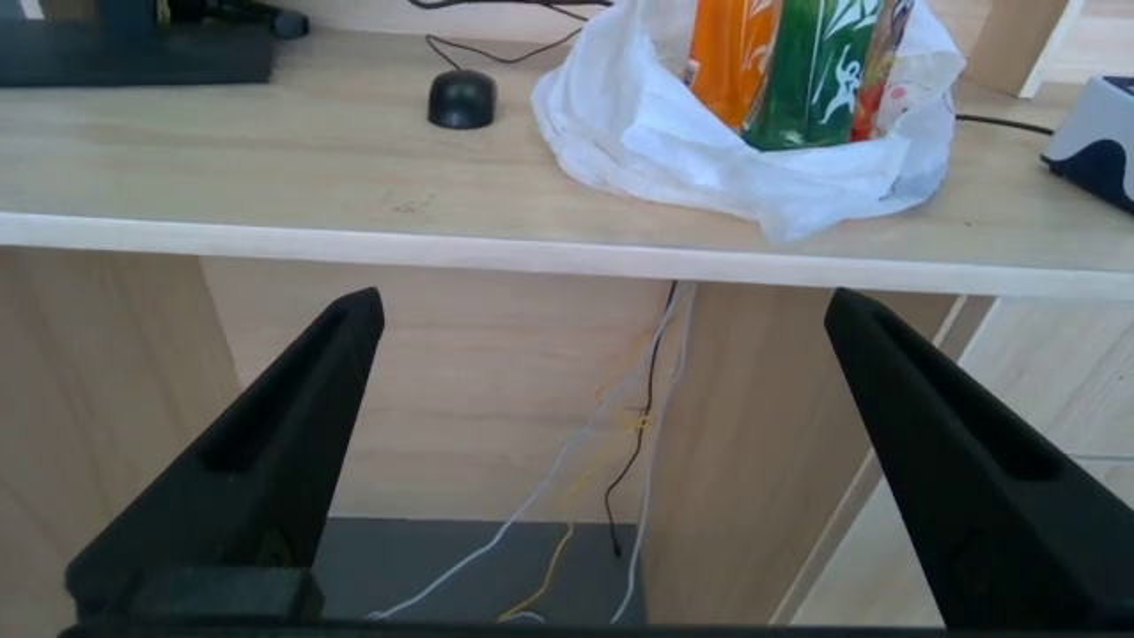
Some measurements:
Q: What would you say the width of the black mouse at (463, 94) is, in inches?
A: The black mouse at (463, 94): about 2.0 inches.
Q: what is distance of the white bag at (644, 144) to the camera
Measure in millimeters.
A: Approximately 276 millimeters.
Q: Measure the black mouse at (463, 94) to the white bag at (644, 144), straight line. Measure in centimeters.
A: Looks like 21.6 centimeters.
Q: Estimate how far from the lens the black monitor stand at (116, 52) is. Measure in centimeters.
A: Somewhere near 49.4 centimeters.
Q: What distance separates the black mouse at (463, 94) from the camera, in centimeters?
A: 43.5 centimeters, roughly.
